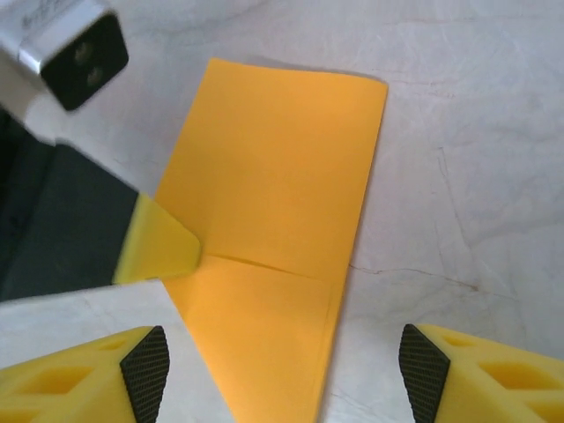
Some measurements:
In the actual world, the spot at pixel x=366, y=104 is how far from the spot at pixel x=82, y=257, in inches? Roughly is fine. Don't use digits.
Five inches.
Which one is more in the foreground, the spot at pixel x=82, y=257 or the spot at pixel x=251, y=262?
The spot at pixel x=82, y=257.
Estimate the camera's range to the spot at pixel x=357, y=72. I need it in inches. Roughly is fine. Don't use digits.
Seven inches.
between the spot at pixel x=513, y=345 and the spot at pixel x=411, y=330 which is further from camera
The spot at pixel x=513, y=345.
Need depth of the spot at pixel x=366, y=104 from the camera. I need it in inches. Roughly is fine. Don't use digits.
Seven inches.
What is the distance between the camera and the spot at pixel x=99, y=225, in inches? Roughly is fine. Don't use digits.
Five inches.
